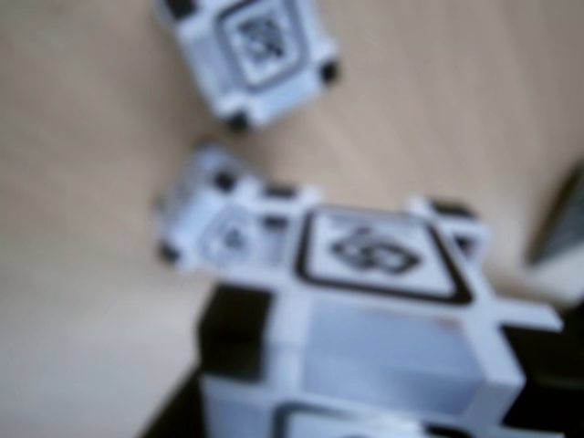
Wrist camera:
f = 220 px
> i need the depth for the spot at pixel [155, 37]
17.8cm.
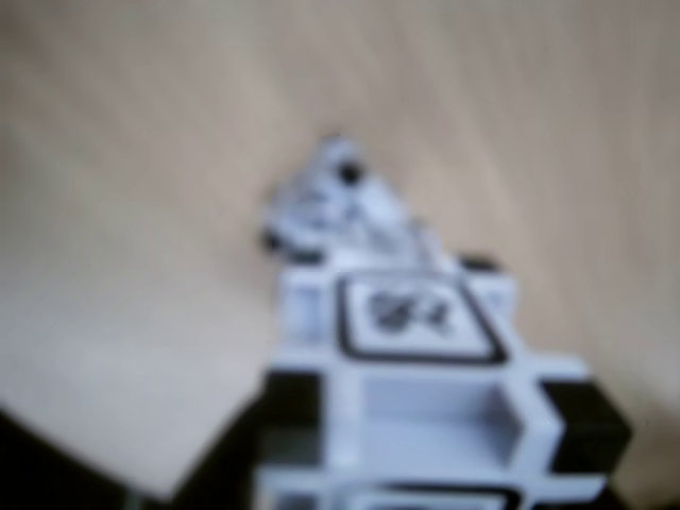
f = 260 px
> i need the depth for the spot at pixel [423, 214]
16.9cm.
